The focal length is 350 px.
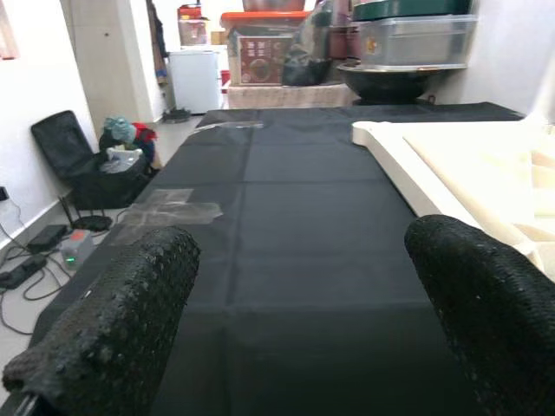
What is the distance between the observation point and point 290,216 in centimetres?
38.2

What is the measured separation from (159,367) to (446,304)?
2.59 inches

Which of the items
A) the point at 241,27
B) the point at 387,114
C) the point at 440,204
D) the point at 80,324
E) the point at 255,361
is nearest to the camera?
the point at 80,324

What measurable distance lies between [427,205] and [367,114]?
0.509 m

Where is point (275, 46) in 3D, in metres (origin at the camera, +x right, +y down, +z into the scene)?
(-0.014, -0.603, 1.342)

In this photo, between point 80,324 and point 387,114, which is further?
point 387,114

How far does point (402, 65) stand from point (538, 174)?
0.733 m

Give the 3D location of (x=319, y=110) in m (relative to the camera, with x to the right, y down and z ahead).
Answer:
(0.106, -0.248, 0.925)

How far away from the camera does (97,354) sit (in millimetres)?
55

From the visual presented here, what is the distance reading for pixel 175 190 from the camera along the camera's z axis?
1.509 feet

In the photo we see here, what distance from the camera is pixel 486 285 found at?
6.8 centimetres

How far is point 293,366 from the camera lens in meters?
0.250

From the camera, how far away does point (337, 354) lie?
0.810ft

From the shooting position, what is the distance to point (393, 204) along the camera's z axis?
1.322 feet

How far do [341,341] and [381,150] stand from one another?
0.363 meters

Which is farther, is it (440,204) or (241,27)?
(241,27)

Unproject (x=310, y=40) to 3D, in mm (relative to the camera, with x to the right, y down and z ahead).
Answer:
(118, -626, 1342)

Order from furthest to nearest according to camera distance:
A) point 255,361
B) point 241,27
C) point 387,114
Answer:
point 241,27 > point 387,114 > point 255,361

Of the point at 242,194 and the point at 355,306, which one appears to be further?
the point at 242,194

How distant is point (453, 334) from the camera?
80 millimetres

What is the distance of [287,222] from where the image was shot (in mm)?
370

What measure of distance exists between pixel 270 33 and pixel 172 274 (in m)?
1.407

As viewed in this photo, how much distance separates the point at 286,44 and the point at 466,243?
1.405m
